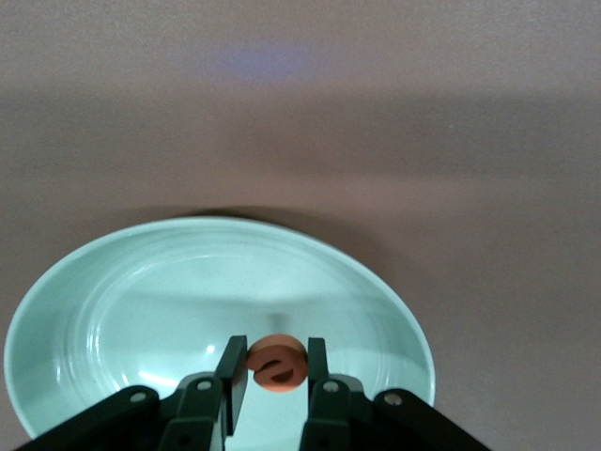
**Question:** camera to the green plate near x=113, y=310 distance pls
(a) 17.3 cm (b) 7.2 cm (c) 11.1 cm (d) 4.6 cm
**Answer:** a

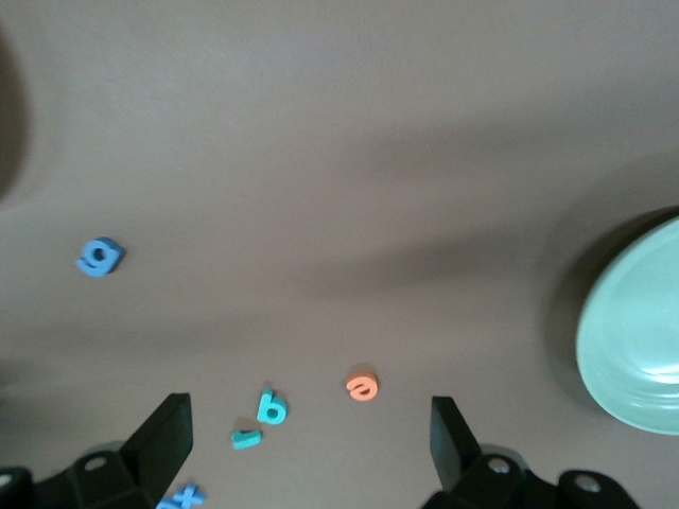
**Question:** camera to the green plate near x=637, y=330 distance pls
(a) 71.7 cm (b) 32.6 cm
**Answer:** b

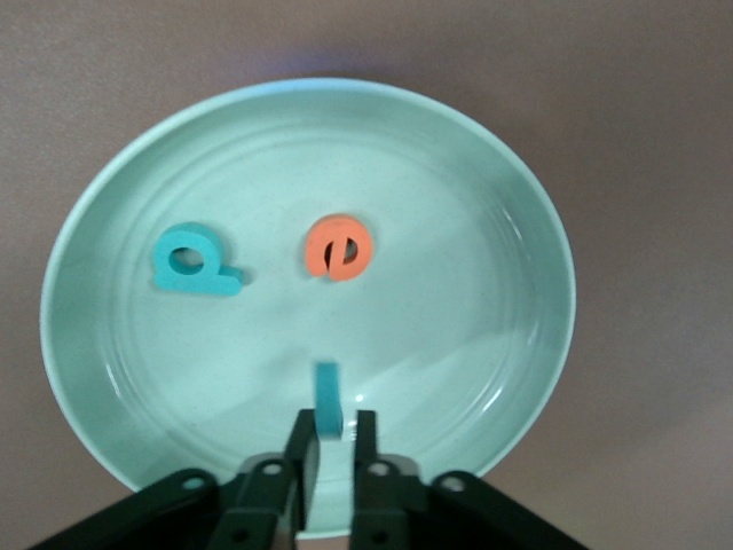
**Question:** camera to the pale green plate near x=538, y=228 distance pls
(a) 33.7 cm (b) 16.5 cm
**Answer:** b

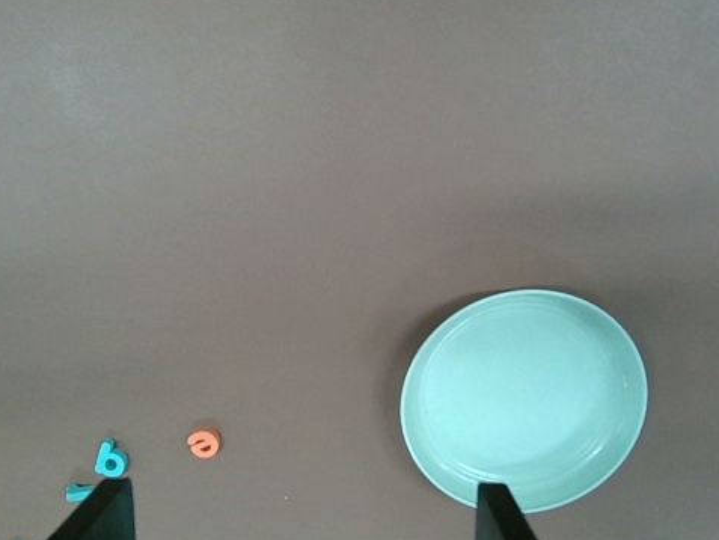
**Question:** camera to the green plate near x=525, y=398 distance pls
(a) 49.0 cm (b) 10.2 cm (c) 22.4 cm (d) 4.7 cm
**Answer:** a

